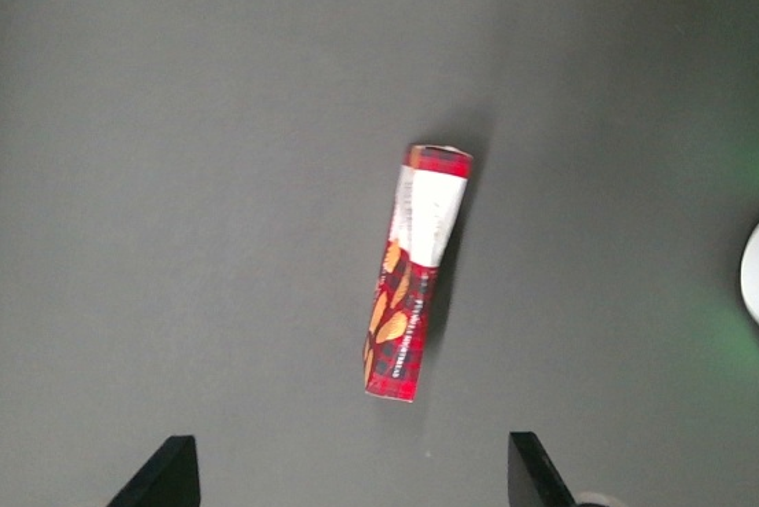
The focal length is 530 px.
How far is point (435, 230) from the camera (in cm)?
41.3
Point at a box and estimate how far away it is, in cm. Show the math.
Position in the image: (415, 276)
Endpoints: (379, 397), (441, 146)
Size in pixels = sqrt((441 - 379)**2 + (397 - 146)**2) = 259 px
Physical size ~ 21.3 cm
Depth = focal length * physical size / size in pixels = 530 * 21.3 / 259 = 43.6 cm
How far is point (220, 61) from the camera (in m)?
0.48
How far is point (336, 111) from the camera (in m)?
0.50
